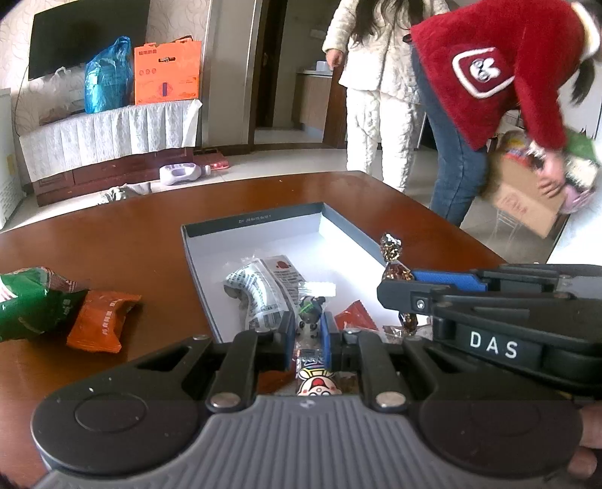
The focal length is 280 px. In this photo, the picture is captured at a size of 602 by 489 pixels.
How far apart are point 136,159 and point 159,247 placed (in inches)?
60.87

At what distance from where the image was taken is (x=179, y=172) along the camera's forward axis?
1.513 meters

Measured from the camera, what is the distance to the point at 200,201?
1.303 ft

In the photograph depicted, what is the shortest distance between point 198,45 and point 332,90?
1.685 m

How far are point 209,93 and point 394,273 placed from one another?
7.026ft

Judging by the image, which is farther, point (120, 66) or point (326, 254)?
point (120, 66)

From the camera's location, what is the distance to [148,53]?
1.094 metres

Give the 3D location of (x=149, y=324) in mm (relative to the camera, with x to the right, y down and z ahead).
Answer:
(-135, 64, 205)

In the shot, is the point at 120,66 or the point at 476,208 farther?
the point at 476,208

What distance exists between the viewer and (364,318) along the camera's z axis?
0.724ft

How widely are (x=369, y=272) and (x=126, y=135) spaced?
5.513ft

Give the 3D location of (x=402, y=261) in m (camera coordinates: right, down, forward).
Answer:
(0.117, 0.015, 0.331)

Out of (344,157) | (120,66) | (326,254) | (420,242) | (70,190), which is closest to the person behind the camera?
(326,254)

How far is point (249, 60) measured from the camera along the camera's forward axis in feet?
5.791

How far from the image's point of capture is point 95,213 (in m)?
0.333

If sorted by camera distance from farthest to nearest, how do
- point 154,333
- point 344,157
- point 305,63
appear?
point 305,63 → point 344,157 → point 154,333

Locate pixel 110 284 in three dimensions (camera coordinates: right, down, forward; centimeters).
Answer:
(-20.0, 3.6, 23.1)

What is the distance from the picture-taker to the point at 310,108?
3.161 metres

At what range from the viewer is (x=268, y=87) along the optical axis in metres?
3.150

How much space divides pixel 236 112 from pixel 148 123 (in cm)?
80.4

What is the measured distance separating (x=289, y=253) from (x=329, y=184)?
0.794ft

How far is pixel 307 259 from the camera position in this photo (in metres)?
0.300

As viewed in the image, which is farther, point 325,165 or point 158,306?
point 325,165
